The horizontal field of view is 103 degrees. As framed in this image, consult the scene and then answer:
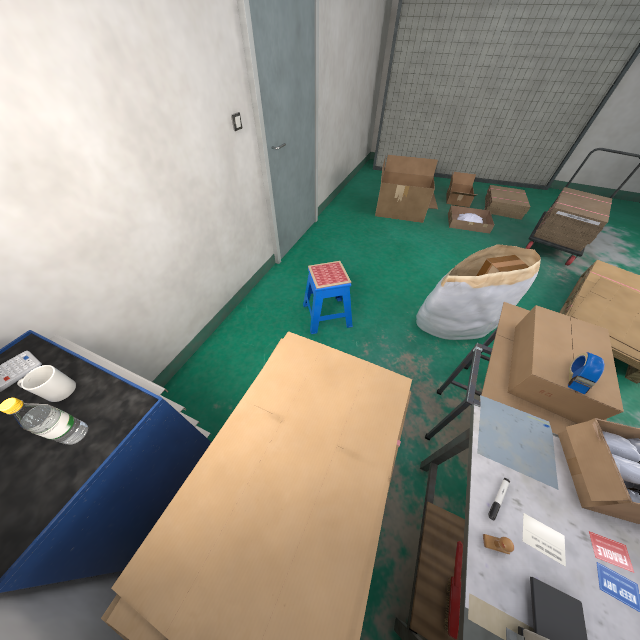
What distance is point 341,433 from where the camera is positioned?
2.388ft

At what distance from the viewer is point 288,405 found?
77.9 cm

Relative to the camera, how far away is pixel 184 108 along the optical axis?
130.1cm

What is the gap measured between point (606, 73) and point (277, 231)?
14.479 feet

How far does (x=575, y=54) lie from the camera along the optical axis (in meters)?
3.00

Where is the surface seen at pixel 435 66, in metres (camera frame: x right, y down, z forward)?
(1.533, -3.365, 3.377)

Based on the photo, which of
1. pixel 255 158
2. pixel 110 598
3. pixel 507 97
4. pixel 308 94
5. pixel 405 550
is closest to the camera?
pixel 110 598

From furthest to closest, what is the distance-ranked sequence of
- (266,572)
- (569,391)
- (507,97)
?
(507,97) > (569,391) > (266,572)

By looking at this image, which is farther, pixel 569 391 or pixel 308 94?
pixel 308 94

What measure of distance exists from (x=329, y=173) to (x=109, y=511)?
358.8 centimetres

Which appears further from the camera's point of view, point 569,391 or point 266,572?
point 569,391

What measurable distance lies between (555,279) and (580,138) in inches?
99.58

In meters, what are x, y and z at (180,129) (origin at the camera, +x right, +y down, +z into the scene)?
(-0.722, -0.986, 1.316)

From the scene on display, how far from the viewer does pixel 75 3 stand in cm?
85.5

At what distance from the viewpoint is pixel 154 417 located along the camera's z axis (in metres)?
0.79

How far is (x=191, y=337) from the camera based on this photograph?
1881mm

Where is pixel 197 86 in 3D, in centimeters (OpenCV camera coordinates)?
(-63.9, -121.8, 132.7)

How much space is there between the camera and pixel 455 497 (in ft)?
4.54

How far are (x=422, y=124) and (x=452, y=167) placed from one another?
2.702 feet

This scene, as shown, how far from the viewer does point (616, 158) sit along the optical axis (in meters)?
3.54

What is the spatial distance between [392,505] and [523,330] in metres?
1.14

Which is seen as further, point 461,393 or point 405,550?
point 461,393

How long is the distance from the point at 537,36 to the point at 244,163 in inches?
156.42
